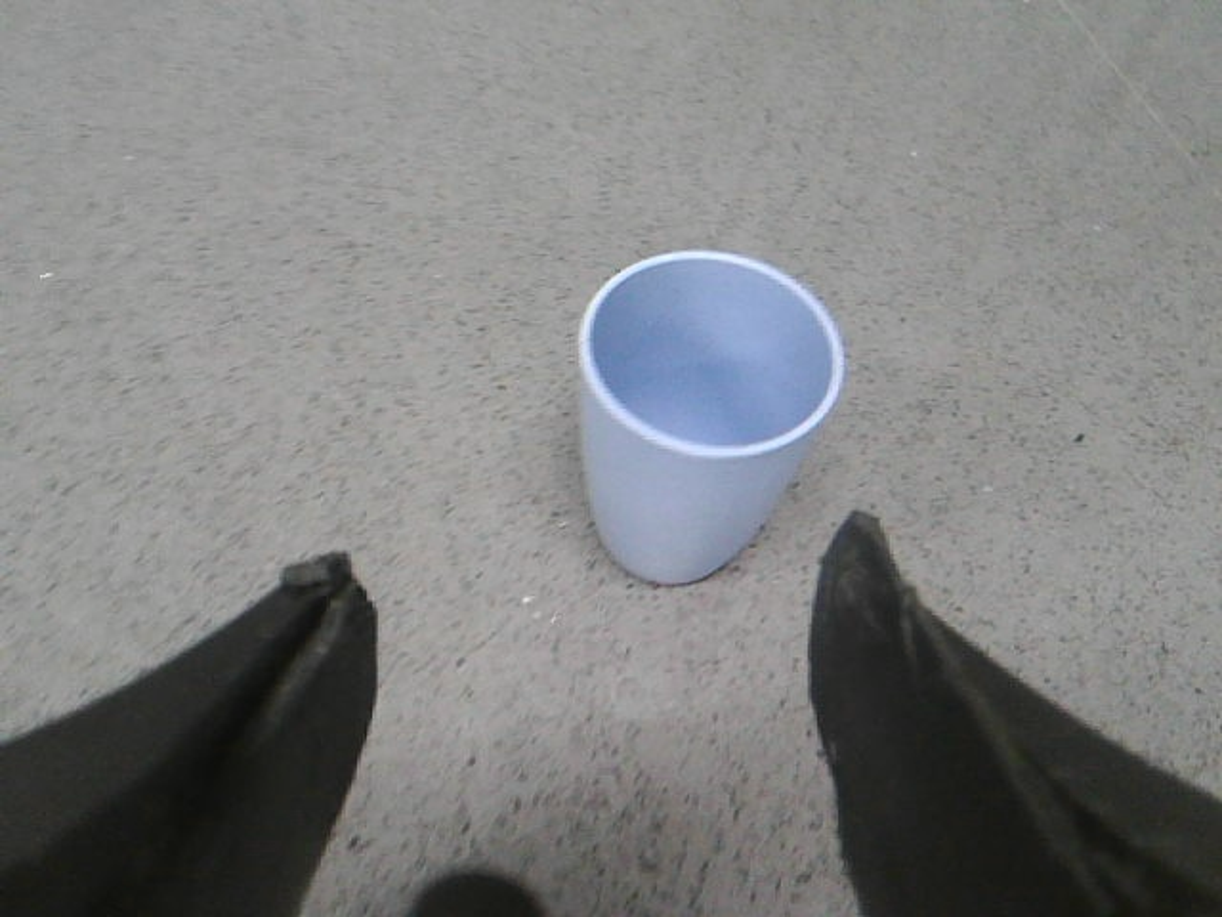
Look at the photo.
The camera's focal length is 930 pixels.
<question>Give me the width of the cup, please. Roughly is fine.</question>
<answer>approximately 0.07 meters</answer>
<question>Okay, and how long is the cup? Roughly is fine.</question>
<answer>approximately 0.11 meters</answer>
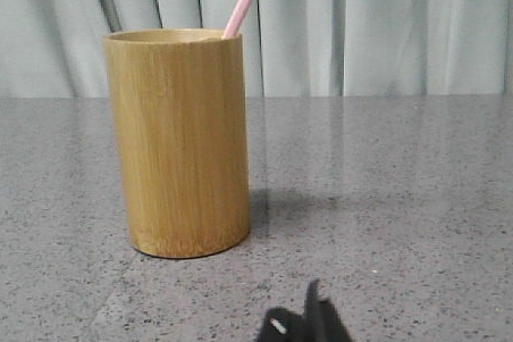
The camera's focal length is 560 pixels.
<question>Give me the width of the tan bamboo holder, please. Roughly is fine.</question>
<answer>approximately 0.08 meters</answer>
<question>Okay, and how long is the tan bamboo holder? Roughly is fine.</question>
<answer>approximately 0.15 meters</answer>
